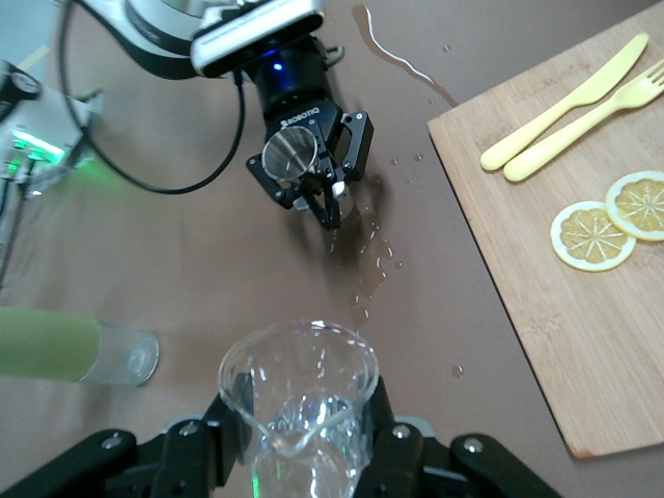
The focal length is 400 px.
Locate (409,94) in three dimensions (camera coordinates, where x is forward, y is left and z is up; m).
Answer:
(0.470, -0.088, 0.183)

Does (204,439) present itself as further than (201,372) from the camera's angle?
No

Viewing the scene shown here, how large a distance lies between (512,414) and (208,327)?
347 millimetres

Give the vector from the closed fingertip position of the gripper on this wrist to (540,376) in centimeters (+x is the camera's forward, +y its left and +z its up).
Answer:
(13.8, -16.7, -3.5)

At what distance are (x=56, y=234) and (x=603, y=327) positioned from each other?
0.845 metres

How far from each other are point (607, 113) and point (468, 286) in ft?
0.609

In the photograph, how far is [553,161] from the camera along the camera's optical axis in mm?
350

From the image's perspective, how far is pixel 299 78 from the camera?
325mm

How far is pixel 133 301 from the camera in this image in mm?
574

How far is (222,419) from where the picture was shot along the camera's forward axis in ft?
0.406

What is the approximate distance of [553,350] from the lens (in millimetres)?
303

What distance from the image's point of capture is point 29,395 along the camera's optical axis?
0.610 m

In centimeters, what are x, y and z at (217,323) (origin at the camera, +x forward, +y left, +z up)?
(48.8, 14.3, -8.8)

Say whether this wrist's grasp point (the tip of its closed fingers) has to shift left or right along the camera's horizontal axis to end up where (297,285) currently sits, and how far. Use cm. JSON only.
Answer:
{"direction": "left", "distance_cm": 3.1}

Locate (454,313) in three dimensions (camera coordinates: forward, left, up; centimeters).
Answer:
(36.3, -10.9, -5.7)

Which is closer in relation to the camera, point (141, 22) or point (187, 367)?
point (141, 22)

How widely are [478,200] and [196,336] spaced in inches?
14.27

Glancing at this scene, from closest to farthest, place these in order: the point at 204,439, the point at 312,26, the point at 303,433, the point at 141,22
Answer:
the point at 204,439 < the point at 303,433 < the point at 312,26 < the point at 141,22

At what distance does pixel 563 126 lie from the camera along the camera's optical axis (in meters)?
0.356

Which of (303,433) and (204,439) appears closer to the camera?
(204,439)

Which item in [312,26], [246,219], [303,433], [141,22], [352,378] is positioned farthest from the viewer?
[246,219]

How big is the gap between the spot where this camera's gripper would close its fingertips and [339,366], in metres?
0.035

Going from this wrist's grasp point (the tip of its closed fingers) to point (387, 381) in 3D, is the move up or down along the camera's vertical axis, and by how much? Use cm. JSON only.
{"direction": "down", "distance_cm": 6.1}

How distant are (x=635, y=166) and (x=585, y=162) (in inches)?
1.37

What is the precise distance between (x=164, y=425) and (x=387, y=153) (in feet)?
1.355

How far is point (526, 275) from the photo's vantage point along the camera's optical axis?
33.0cm

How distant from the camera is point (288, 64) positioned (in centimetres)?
32.6
